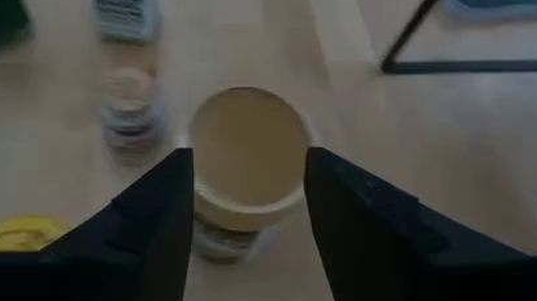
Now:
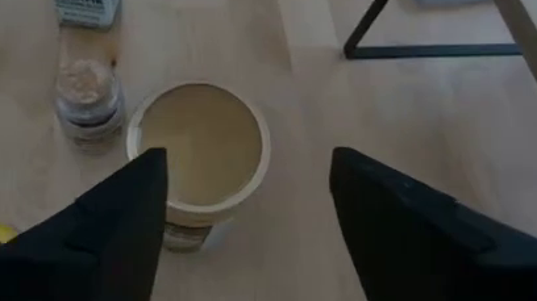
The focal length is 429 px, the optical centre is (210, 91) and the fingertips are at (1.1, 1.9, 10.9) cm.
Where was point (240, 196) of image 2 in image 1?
[289, 198]
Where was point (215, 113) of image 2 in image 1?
[261, 117]
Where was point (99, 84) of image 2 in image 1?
[142, 93]
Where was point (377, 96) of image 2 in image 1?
[415, 111]
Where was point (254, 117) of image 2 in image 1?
[302, 120]
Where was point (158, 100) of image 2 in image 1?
[206, 103]
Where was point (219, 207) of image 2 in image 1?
[269, 208]
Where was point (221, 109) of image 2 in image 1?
[268, 113]
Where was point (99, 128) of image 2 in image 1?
[140, 137]
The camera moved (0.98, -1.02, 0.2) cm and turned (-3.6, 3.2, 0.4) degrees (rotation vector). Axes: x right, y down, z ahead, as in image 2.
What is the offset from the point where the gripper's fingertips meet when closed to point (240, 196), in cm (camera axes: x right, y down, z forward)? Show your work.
In image 1: (289, 198)
Lens distortion: small
Without the rotation = (289, 198) rotated by (3.6, -3.2, -0.4) degrees = (264, 169)
Disparity in y = 169 − 196 = -27 px
Pixels from centre = 169 − 91 = 78 px
Depth = (focal length × move down − pixels from centre × move ahead) ÷ disparity = (429 × (-1.02) − 78 × 0.2) ÷ (-27) = (-437.58 − 15.6) ÷ (-27) = -453.18 ÷ (-27) = 16.8 cm
Right of the camera = (x − centre x) × depth ÷ focal length = (240 − 210) × 16.8 ÷ 429 = 1.2 cm
Down from the camera = (y − centre y) × depth ÷ focal length = (196 − 91) × 16.8 ÷ 429 = 4.1 cm
From the fingertips = (right, down, depth) − fingertips = (1.2, 4.1, 16.8) − (1.1, 1.9, 10.9) = (0.1, 2.2, 5.9) cm
If I closed now, would that point be between the fingertips? no
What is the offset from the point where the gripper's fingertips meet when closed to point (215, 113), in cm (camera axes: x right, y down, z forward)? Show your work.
In image 1: (261, 117)
Lens distortion: small
Without the rotation = (261, 117) rotated by (3.6, -3.2, -0.4) degrees = (237, 90)
Disparity in y = 90 − 113 = -23 px
Pixels from centre = 90 − 91 = -1 px
Depth = (focal length × move down − pixels from centre × move ahead) ÷ disparity = (429 × (-1.02) − (-1) × 0.2) ÷ (-23) = (-437.58 − (-0.2)) ÷ (-23) = -437.38 ÷ (-23) = 19.0 cm
Right of the camera = (x − centre x) × depth ÷ focal length = (215 − 210) × 19.0 ÷ 429 = 0.2 cm
Down from the camera = (y − centre y) × depth ÷ focal length = (113 − 91) × 19.0 ÷ 429 = 1.0 cm
From the fingertips = (right, down, depth) − fingertips = (0.2, 1.0, 19.0) − (1.1, 1.9, 10.9) = (-0.9, -0.9, 8.1) cm
If I closed now, would that point be between the fingertips? no
